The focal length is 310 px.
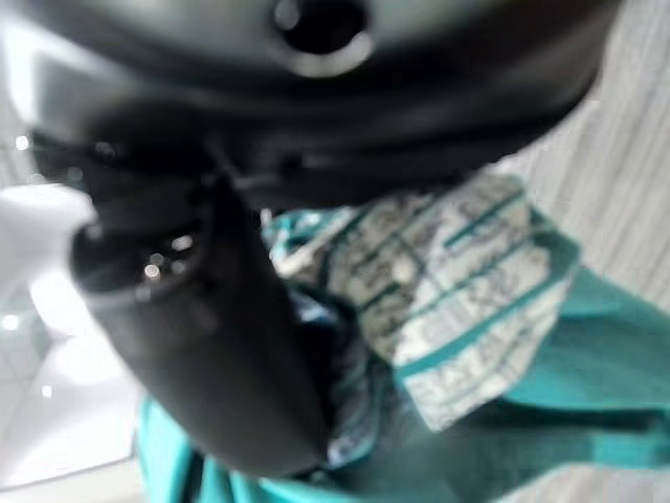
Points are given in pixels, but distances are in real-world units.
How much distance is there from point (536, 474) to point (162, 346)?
0.116 metres

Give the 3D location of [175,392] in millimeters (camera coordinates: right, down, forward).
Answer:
(-35, 28, 69)

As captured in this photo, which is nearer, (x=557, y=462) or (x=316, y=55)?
(x=316, y=55)

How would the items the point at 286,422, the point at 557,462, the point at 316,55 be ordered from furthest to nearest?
1. the point at 557,462
2. the point at 286,422
3. the point at 316,55

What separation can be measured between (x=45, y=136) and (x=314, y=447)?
89 millimetres

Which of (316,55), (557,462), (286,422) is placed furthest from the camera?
(557,462)

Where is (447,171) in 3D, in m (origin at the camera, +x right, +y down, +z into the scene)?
(0.026, -0.021, 0.071)

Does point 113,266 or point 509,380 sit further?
point 509,380

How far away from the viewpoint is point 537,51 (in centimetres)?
5.1

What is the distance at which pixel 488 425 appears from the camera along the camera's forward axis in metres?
0.102

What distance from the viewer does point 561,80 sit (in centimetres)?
5.7

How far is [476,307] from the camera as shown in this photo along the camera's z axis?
8.5 centimetres

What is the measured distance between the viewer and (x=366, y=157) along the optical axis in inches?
2.53

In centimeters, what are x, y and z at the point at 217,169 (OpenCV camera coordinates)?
(-2.3, -1.9, 6.3)

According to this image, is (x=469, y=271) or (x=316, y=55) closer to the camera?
(x=316, y=55)

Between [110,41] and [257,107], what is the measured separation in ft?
0.068

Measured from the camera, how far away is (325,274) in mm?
85

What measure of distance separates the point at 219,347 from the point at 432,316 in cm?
5.3

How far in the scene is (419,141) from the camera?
6.2 cm

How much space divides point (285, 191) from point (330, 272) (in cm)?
2.5

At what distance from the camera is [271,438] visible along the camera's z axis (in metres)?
0.081

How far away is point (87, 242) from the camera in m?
0.064
